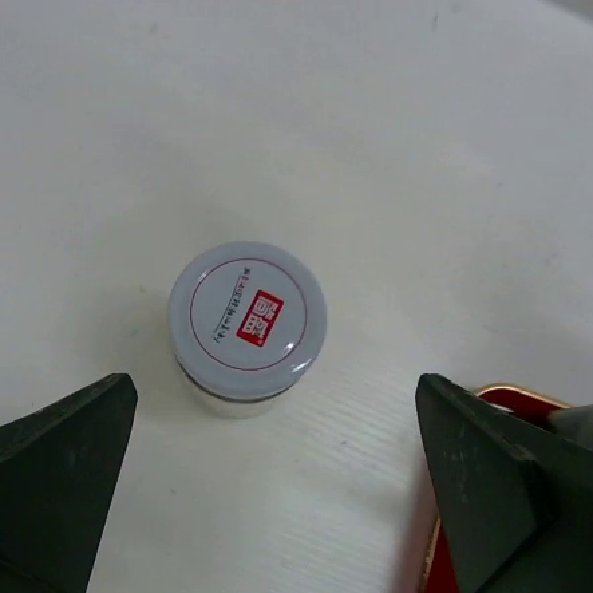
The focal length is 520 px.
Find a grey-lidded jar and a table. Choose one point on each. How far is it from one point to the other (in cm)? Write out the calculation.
Grey-lidded jar: at (248, 317), depth ≈ 20.0 cm
Table: at (474, 161), depth ≈ 34.9 cm
Gap across the image ≈ 17.7 cm
Depth gap = 34.9 - 20.0 = 14.9 cm
Distance = sqrt(gap across the image^2 + depth gap^2) = sqrt(17.7^2 + 14.9^2) = 23.1 cm
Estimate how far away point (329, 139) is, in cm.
33.6
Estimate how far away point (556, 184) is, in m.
0.35
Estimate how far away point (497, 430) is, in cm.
9.9
